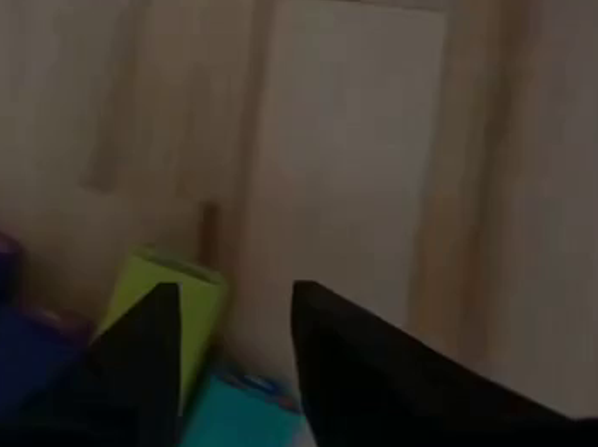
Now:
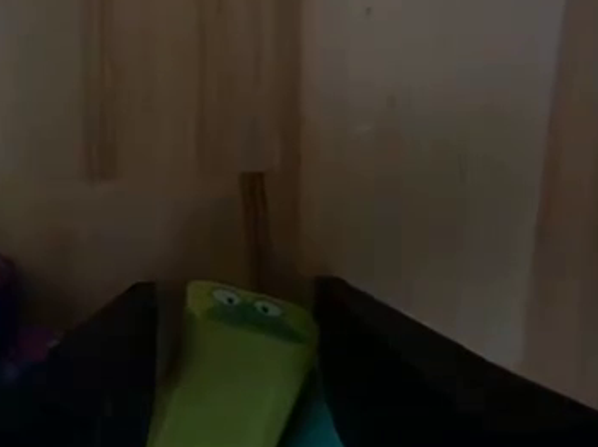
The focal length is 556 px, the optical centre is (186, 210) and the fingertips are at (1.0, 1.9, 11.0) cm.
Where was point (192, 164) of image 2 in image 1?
[168, 189]
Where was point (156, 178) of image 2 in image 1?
[140, 194]
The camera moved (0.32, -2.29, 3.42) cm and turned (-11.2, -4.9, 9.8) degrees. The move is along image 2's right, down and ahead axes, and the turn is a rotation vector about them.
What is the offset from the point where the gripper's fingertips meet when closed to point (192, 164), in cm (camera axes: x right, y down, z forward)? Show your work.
Same point in image 1: (168, 189)
Lens distortion: small
Without the rotation = (168, 189) rotated by (11.2, 4.9, -9.8) degrees = (203, 78)
Parallax in y = 78 - 164 = -86 px
Pixels from centre = 78 - 210 = -132 px
Depth = (focal length * move down - pixels from centre * move ahead) / parallax = (556 * (-2.29) - (-132) * 3.42) / (-86) = (-1273.24 - (-451.44)) / (-86) = -821.8 / (-86) = 9.6 cm
Right of the camera = (x - centre x) * depth / focal length = (192 - 186) * 9.6 / 556 = 0.1 cm
Down from the camera = (y - centre y) * depth / focal length = (164 - 210) * 9.6 / 556 = -0.8 cm
From the fingertips = (right, down, depth) - fingertips = (0.1, -0.8, 9.6) - (1.0, 1.9, 11.0) = (-0.9, -2.7, -1.4) cm
Between the fingers? no
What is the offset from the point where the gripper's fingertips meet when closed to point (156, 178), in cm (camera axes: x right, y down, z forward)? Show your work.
Same point in image 1: (140, 194)
Lens distortion: small
Without the rotation = (140, 194) rotated by (11.2, 4.9, -9.8) degrees = (176, 88)
Parallax in y = 88 - 178 = -90 px
Pixels from centre = 88 - 210 = -122 px
Depth = (focal length * move down - pixels from centre * move ahead) / parallax = (556 * (-2.29) - (-122) * 3.42) / (-90) = (-1273.24 - (-417.24)) / (-90) = -856 / (-90) = 9.5 cm
Right of the camera = (x - centre x) * depth / focal length = (156 - 186) * 9.5 / 556 = -0.5 cm
Down from the camera = (y - centre y) * depth / focal length = (178 - 210) * 9.5 / 556 = -0.5 cm
From the fingertips = (right, down, depth) - fingertips = (-0.5, -0.5, 9.5) - (1.0, 1.9, 11.0) = (-1.5, -2.4, -1.5) cm
Between the fingers? no
